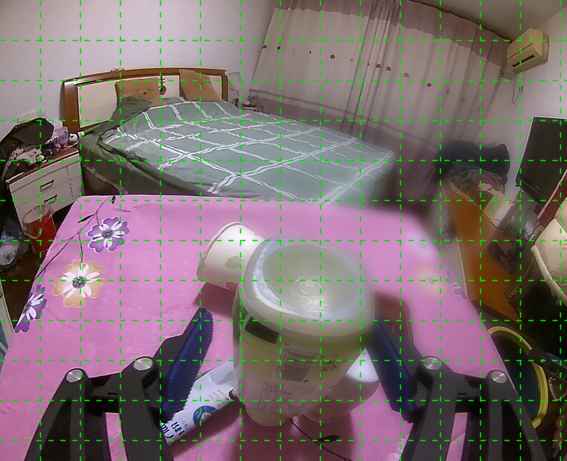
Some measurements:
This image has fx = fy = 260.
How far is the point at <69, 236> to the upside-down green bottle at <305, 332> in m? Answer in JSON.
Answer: {"estimate_m": 0.371}
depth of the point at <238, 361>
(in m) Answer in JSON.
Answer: {"estimate_m": 0.092}
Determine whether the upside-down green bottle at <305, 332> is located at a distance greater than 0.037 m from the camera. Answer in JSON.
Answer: {"estimate": true}
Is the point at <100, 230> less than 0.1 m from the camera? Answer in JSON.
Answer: {"estimate": false}
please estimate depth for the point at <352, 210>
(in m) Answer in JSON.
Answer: {"estimate_m": 0.448}
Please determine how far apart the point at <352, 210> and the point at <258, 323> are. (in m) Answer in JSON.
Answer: {"estimate_m": 0.403}
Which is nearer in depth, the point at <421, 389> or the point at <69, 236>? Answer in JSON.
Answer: {"estimate": "point at <421, 389>"}
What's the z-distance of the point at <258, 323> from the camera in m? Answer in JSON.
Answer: {"estimate_m": 0.073}
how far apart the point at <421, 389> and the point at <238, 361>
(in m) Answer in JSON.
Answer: {"estimate_m": 0.070}
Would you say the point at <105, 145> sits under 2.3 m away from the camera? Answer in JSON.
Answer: {"estimate": true}
